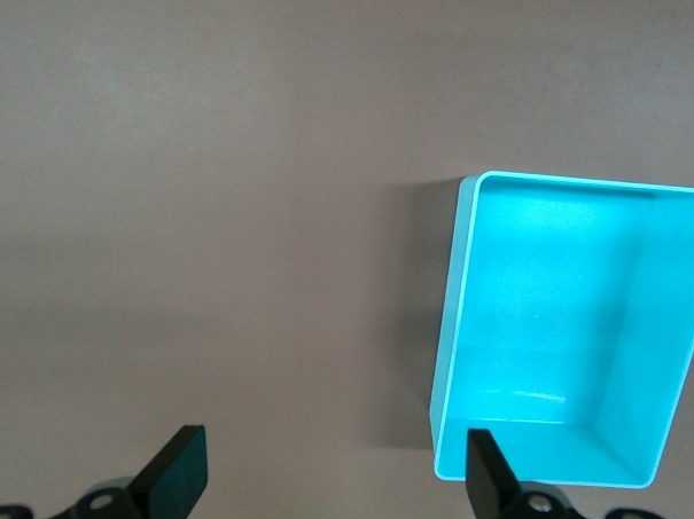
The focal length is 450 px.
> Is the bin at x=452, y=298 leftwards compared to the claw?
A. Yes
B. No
B. No
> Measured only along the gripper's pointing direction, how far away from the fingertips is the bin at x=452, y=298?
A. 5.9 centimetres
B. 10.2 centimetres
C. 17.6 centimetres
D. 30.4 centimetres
D. 30.4 centimetres
